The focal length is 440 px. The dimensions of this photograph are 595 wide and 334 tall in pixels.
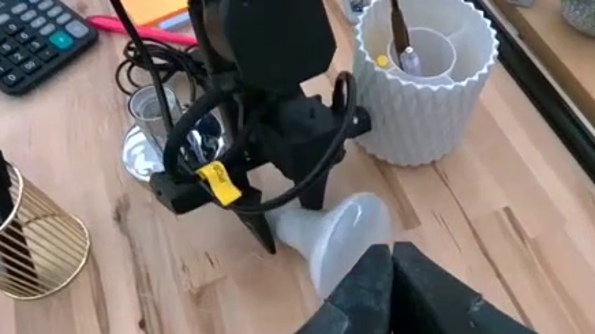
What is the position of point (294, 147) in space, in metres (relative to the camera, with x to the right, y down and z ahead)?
(-0.001, -0.012, 0.289)

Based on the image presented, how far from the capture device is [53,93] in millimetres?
508

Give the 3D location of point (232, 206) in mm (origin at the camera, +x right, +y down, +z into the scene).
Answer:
(-44, 28, 319)

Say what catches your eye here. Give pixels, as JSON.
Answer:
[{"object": "pale ribbed cup", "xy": [423, 71]}]

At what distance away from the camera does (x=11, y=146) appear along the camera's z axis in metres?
0.476

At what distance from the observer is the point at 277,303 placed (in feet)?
1.212

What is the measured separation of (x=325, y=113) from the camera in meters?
0.305

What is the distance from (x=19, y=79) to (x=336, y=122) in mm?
373

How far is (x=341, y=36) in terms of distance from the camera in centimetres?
53.1

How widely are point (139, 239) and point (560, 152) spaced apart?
417 mm

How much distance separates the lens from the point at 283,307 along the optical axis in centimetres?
36.7

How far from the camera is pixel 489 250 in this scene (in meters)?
0.379

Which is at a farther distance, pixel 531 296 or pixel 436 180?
pixel 436 180

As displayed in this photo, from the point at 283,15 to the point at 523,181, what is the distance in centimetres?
29.8

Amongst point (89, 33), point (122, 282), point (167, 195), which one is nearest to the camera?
point (167, 195)

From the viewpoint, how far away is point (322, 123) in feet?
0.983

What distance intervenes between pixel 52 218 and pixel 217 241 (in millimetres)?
140

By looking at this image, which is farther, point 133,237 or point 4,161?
point 133,237
